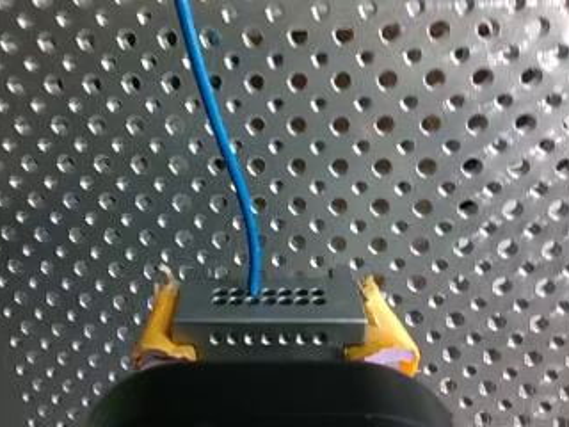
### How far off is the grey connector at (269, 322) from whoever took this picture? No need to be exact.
Estimated at 113 mm.

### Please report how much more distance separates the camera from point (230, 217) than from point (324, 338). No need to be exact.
About 159 mm further away.

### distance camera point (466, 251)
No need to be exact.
267 mm or so.

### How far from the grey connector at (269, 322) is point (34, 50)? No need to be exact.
Approximately 213 mm.

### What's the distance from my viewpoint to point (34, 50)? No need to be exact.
I'd estimate 258 mm.

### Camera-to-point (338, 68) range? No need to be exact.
Its depth is about 245 mm.

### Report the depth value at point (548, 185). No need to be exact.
The depth is 252 mm.

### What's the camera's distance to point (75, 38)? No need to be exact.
The depth is 254 mm.

